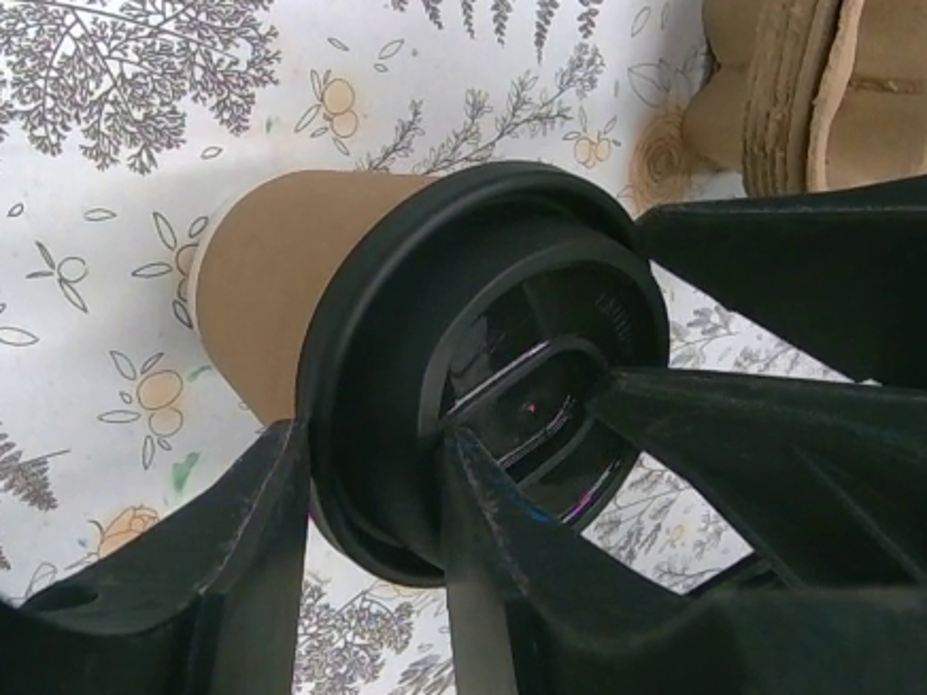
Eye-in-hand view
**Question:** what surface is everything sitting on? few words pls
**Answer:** White surface with a plant-and-fruit print

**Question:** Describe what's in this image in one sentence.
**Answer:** Black gripper fingers surround a brown paper cup with a black lid lying on its side on a white surface with botanical print, with a brown cardboard or molded-pulp item in the top right corner.

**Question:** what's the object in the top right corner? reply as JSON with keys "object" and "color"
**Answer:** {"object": "cardboard or molded-pulp item", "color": "brown"}

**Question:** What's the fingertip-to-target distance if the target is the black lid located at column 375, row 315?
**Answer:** 2.4 cm

